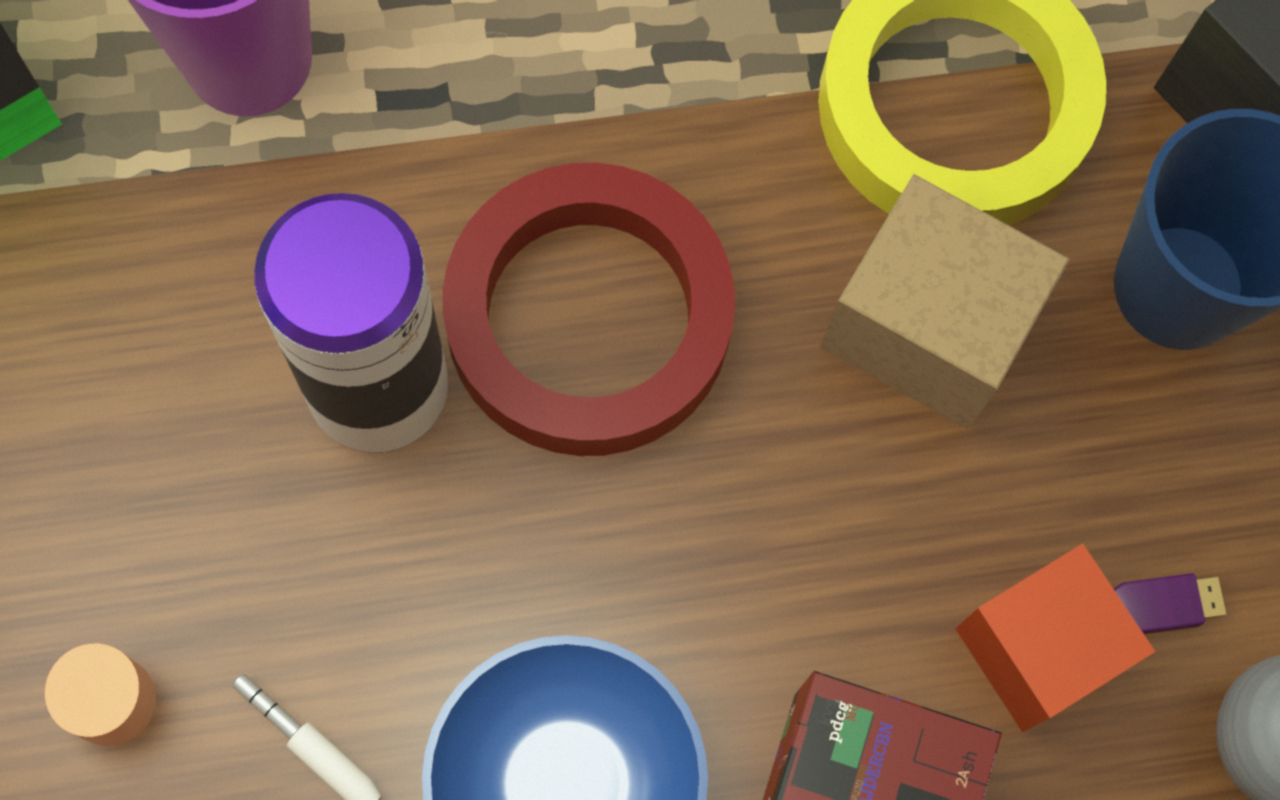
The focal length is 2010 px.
Tell me how far it is between pixel (210, 208) and pixel (845, 152). Give it in millimetres. Roughly is fine. Number only. 245
How far does the can located at (354, 319) lie from the point of view of this shot? Give it in millimetres. Roughly is fine. Number only. 622
depth from camera for the cup located at (1206, 232)
Give it in millimetres. Roughly is fine. Number only. 776
